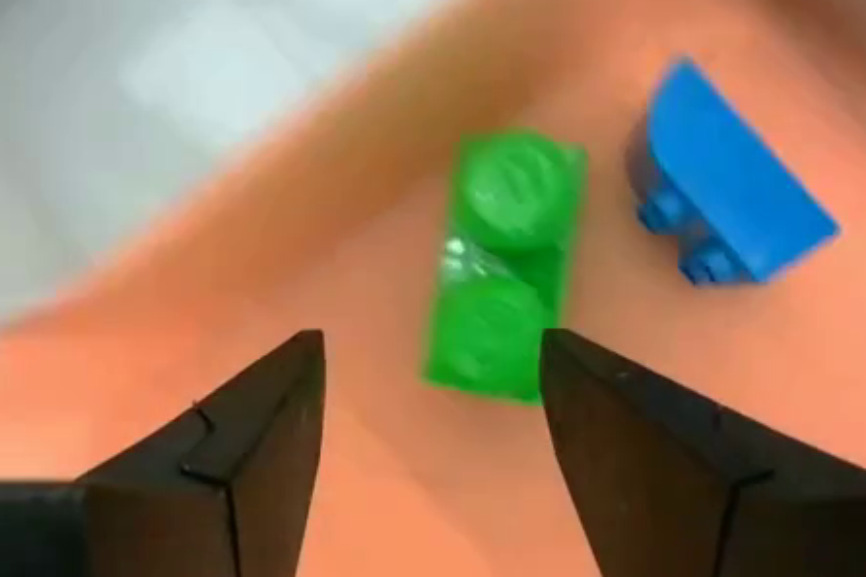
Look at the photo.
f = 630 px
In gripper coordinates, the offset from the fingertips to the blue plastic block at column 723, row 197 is six centimetres to the right, two centimetres up and three centimetres forward.
